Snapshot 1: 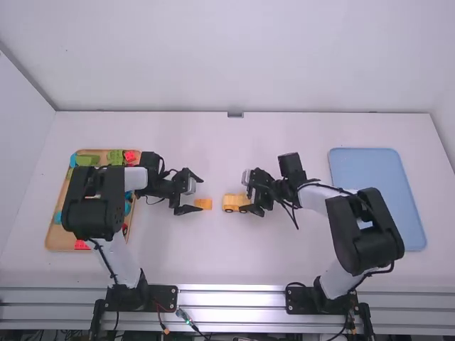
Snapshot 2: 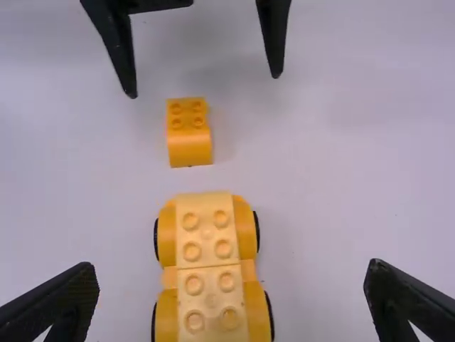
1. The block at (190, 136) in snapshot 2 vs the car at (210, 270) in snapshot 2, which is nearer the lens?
The car.
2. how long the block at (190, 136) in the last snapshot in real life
2.1 inches.
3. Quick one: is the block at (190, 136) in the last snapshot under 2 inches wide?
Yes.
